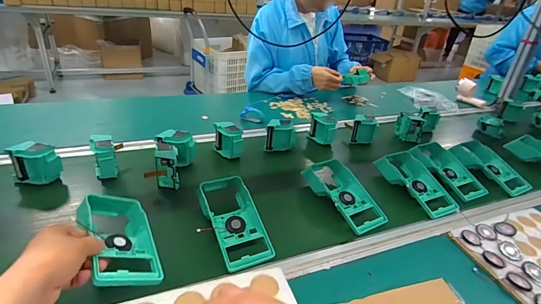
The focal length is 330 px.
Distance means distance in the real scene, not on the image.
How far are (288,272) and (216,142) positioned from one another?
408 mm

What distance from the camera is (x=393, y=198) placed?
2.471 ft

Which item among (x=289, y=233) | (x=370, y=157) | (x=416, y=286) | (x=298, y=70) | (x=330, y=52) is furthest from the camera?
(x=330, y=52)

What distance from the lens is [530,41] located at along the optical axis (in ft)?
3.827

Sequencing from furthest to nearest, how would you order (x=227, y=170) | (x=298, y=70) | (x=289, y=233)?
(x=298, y=70), (x=227, y=170), (x=289, y=233)

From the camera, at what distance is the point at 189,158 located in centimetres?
74.0

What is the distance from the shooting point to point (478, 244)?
592mm

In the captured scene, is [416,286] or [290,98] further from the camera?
[290,98]

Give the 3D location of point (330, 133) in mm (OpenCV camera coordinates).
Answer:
(164, -53, 892)

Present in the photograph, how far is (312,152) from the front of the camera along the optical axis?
91.2 cm

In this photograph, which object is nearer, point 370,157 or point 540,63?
point 370,157

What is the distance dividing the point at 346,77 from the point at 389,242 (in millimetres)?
740

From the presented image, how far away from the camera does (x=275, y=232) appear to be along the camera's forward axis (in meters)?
0.649

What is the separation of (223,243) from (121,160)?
36.3 centimetres

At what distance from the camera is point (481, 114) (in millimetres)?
1310

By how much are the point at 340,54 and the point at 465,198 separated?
0.855 metres

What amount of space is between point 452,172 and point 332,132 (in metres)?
0.315

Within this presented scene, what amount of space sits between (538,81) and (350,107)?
1.091 m

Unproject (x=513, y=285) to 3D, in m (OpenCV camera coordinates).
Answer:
(0.390, 0.214, 0.522)

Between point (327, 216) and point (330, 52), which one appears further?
point (330, 52)

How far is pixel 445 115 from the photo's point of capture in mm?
1201

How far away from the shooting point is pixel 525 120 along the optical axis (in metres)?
1.225

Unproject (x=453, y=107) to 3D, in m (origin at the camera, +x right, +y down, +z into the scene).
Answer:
(0.711, -0.175, 1.235)
